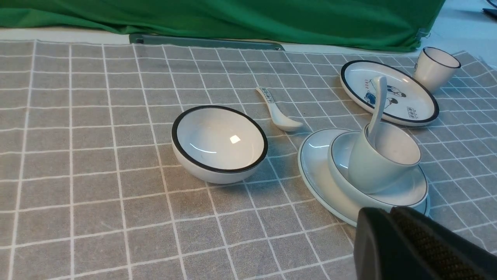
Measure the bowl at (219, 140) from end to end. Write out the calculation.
Actual size ≈ 11.0 cm
Endpoints: (172, 127), (262, 160)
Apparent size = sqrt((262 - 172)^2 + (160 - 127)^2) = 96 px
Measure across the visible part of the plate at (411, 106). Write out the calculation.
Actual size ≈ 19.1 cm
Endpoints: (341, 70), (436, 116)
Apparent size = sqrt((436 - 341)^2 + (116 - 70)^2) = 106 px
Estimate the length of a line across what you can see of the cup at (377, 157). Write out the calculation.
Actual size ≈ 6.6 cm
Endpoints: (355, 141), (402, 175)
Apparent size = sqrt((402 - 355)^2 + (175 - 141)^2) = 58 px
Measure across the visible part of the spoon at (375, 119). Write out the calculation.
Actual size ≈ 8.4 cm
Endpoints: (372, 146), (381, 76)
Apparent size = sqrt((381 - 372)^2 + (146 - 76)^2) = 71 px
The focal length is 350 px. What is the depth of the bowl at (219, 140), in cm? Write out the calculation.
Depth = focal length * actual size / apparent size = 350 * 11.0 / 96 = 40.1 cm
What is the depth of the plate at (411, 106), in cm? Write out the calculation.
Depth = focal length * actual size / apparent size = 350 * 19.1 / 106 = 63.1 cm
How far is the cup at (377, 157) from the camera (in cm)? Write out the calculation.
Depth = focal length * actual size / apparent size = 350 * 6.6 / 58 = 39.8 cm
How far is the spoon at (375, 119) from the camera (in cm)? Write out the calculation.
Depth = focal length * actual size / apparent size = 350 * 8.4 / 71 = 41.4 cm
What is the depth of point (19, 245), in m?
0.321
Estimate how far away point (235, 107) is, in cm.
54.6
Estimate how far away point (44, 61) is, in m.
0.510
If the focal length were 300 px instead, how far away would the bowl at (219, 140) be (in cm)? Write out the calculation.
Depth = focal length * actual size / apparent size = 300 * 11.0 / 96 = 34.4 cm
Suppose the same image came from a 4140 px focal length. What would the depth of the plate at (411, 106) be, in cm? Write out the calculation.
Depth = focal length * actual size / apparent size = 4140 * 19.1 / 106 = 746.0 cm
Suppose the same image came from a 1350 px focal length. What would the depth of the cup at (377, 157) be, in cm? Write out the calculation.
Depth = focal length * actual size / apparent size = 1350 * 6.6 / 58 = 153.6 cm
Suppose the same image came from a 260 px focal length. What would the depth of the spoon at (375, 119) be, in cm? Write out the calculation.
Depth = focal length * actual size / apparent size = 260 * 8.4 / 71 = 30.8 cm
